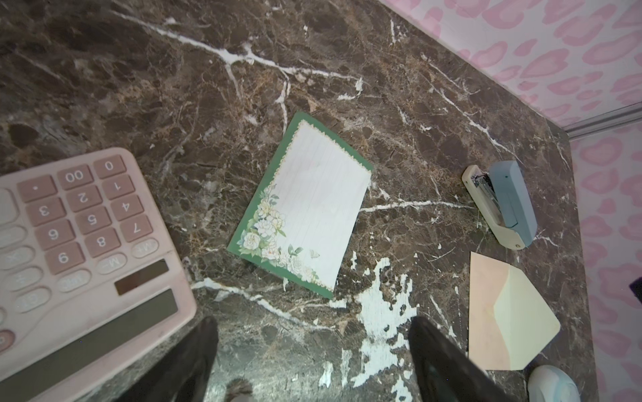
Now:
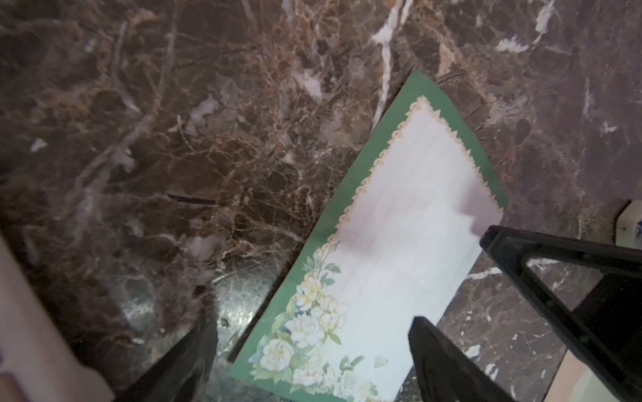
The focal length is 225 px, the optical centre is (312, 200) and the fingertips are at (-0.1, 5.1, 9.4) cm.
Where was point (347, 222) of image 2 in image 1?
[278, 175]
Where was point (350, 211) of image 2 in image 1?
[279, 170]
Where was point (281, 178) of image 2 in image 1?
[244, 156]
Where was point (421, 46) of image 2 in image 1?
[298, 102]
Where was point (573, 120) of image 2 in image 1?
[398, 125]
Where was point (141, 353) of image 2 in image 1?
[185, 236]
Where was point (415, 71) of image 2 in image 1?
[298, 111]
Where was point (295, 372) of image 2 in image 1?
[262, 250]
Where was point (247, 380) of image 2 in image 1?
[237, 254]
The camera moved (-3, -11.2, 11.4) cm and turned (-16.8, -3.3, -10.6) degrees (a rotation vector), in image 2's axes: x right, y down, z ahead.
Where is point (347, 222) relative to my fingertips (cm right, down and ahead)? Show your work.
Same point in image 1: (278, 175)
Lens distortion: small
Without the rotation = (278, 175) rotated by (16.8, 3.3, 10.6) degrees = (301, 99)
Parallax in y = 99 - 222 = -123 px
Pixels from centre = 99 - 200 = -101 px
Depth = (focal length · move down - pixels from centre · move ahead) / parallax = (225 · (-11.2) - (-101) · 11.4) / (-123) = (-2520 - (-1151.4)) / (-123) = -1368.6 / (-123) = 11.1 cm
Right of the camera = (x - centre x) · depth / focal length = (347 - 312) · 11.1 / 225 = 1.7 cm
Down from the camera = (y - centre y) · depth / focal length = (222 - 200) · 11.1 / 225 = 1.1 cm
Offset = (right, down, depth) - fingertips = (1.7, 1.1, 11.1) - (-0.1, 5.1, 9.4) = (1.8, -4.0, 1.7) cm
Between the fingers? no
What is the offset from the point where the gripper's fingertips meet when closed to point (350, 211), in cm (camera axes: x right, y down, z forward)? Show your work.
Same point in image 1: (279, 170)
Lens distortion: small
Without the rotation = (279, 170) rotated by (16.8, 3.3, 10.6) degrees = (303, 94)
Parallax in y = 94 - 211 = -117 px
Pixels from centre = 94 - 200 = -106 px
Depth = (focal length · move down - pixels from centre · move ahead) / parallax = (225 · (-11.2) - (-106) · 11.4) / (-117) = (-2520 - (-1208.4)) / (-117) = -1311.6 / (-117) = 11.2 cm
Right of the camera = (x - centre x) · depth / focal length = (350 - 312) · 11.2 / 225 = 1.9 cm
Down from the camera = (y - centre y) · depth / focal length = (211 - 200) · 11.2 / 225 = 0.5 cm
Offset = (right, down, depth) - fingertips = (1.9, 0.5, 11.2) - (-0.1, 5.1, 9.4) = (2.0, -4.6, 1.8) cm
Between the fingers? no
